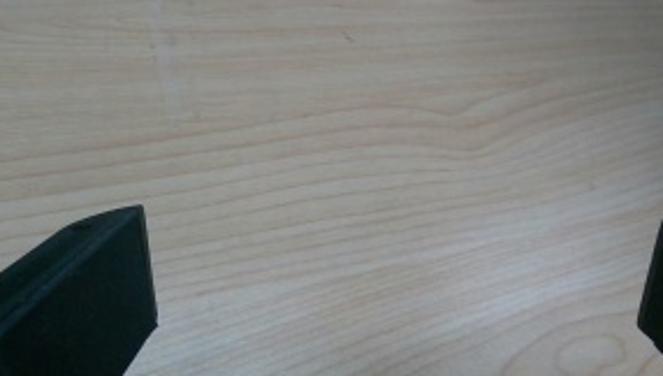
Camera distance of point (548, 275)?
16.7 cm or so.
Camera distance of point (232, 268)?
16.0 cm or so.
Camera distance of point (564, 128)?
22.7 cm or so.
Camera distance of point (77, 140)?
19.7 cm or so.
